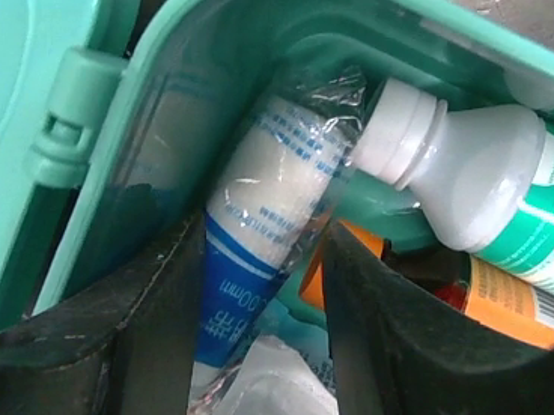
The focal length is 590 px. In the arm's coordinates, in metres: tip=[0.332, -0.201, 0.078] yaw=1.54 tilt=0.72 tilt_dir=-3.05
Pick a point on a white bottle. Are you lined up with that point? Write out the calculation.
White bottle: pixel (514, 191)
Where the gripper would land if lowered straight down: (261, 231)
Offset right in the image ≈ 0.066 m
Offset up in the image ≈ 0.009 m
Image right, in the arm's axes = (cos(yaw), sin(yaw)) = (cos(1.54), sin(1.54)) = (0.031, 1.000)
Image up, in the arm's axes = (-sin(yaw), cos(yaw)) = (-1.000, 0.031)
Move = offset right × image right + offset up × image up = 0.066 × (0.031, 1.000) + 0.009 × (-1.000, 0.031) = (-0.007, 0.066) m
New position = tip + move = (0.332, -0.201) + (-0.007, 0.066) = (0.325, -0.135) m
Distance to move = √((-0.007)² + 0.066²) = 0.066 m
Lined up (within 0.02 m)? 0.066 ≥ 0.02, so no
